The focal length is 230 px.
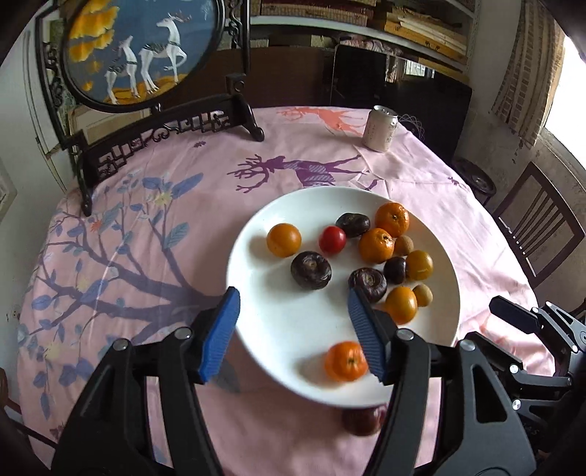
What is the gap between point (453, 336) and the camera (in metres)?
0.166

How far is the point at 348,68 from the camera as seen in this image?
0.860m

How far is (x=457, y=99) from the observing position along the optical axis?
944 millimetres

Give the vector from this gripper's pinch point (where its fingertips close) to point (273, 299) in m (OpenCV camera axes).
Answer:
(-0.019, 0.032, 0.088)

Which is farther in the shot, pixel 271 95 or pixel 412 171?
pixel 271 95

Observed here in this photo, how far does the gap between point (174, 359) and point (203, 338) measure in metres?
0.016

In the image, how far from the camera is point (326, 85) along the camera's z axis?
952 millimetres

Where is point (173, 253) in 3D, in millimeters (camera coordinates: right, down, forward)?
(-146, 27, 248)

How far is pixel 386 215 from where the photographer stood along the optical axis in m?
0.259

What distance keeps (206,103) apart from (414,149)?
0.477m

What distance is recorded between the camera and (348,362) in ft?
0.507

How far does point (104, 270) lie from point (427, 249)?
1.407ft

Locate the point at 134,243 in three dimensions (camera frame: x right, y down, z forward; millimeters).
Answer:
(-217, 16, 253)

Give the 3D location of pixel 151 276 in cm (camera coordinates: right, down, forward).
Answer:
(-17.0, 5.3, 22.7)

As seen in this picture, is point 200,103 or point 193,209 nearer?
point 193,209

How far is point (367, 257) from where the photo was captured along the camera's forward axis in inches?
9.41

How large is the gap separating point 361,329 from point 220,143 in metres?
0.433

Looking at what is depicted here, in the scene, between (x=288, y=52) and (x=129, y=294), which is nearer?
(x=129, y=294)

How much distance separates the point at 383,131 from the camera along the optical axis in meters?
0.401

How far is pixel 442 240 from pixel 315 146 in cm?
29.4

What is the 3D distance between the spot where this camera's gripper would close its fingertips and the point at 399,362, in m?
0.079

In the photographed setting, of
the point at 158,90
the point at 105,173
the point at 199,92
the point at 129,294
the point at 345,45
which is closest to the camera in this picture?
the point at 129,294

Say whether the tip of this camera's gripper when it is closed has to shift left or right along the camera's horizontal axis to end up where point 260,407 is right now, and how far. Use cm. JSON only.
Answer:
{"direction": "left", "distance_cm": 2.9}

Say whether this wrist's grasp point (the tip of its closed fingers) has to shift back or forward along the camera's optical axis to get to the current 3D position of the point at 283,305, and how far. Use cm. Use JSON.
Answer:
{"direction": "forward", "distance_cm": 8.5}

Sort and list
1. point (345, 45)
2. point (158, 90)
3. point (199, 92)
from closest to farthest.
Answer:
point (158, 90), point (345, 45), point (199, 92)

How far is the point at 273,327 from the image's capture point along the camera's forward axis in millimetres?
197

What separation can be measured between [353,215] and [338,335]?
140 millimetres
